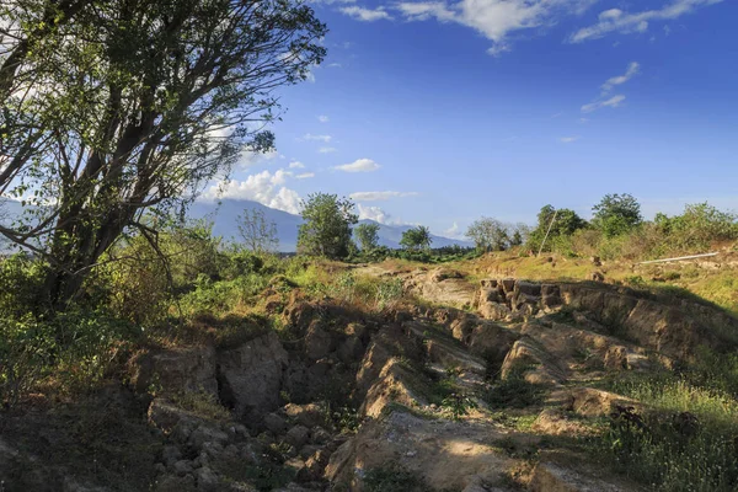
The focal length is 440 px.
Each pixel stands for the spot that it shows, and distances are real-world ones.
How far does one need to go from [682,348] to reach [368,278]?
41.7 ft

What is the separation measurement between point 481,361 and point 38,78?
11.8 m

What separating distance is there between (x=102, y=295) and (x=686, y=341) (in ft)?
49.9

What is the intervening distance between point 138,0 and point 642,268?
24036mm

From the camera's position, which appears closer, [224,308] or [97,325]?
[97,325]

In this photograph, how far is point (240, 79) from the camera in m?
11.0

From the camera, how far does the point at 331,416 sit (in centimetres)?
967

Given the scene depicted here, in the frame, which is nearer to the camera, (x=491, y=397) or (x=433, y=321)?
(x=491, y=397)

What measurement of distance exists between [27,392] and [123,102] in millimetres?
6078

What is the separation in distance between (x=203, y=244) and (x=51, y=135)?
6062mm

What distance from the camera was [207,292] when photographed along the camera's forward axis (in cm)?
1302

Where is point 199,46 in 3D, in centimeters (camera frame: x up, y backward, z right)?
(479, -1061, -405)

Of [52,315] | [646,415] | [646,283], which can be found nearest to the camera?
[646,415]

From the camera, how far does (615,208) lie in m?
54.9

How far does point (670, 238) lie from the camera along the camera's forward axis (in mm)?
25812

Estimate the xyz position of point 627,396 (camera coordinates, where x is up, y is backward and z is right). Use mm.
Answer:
(-2708, -7953, 4653)

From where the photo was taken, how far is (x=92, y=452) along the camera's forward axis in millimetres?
6285

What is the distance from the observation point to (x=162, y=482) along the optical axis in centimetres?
591

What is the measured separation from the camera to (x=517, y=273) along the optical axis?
29703 millimetres

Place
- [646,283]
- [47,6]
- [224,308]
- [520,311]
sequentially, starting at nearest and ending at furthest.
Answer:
[47,6], [224,308], [520,311], [646,283]

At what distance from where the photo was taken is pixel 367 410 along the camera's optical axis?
9391 mm

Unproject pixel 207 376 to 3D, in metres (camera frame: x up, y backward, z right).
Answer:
(-2.78, -9.40, -3.44)

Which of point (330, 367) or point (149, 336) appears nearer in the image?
point (149, 336)
